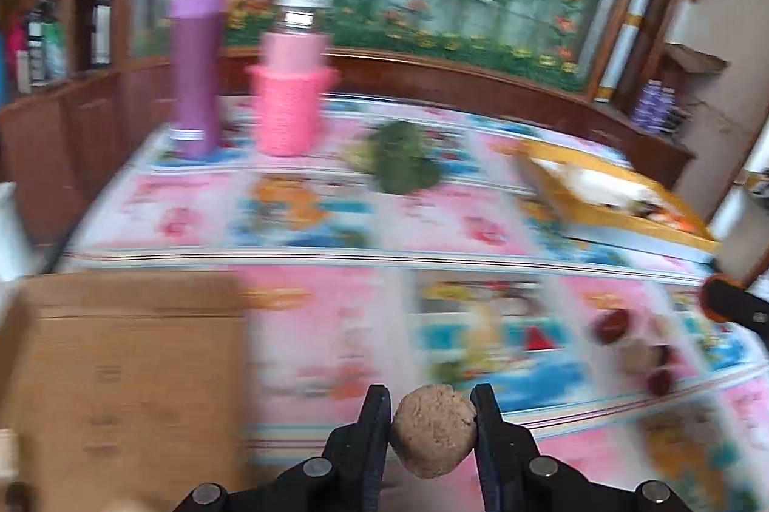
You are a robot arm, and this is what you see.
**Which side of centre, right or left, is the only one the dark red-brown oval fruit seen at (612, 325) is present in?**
Right.

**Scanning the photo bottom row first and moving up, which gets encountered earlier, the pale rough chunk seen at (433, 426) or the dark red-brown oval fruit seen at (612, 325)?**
The pale rough chunk.

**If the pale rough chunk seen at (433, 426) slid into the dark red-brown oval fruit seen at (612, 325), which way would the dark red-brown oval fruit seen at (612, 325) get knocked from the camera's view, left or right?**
Right.

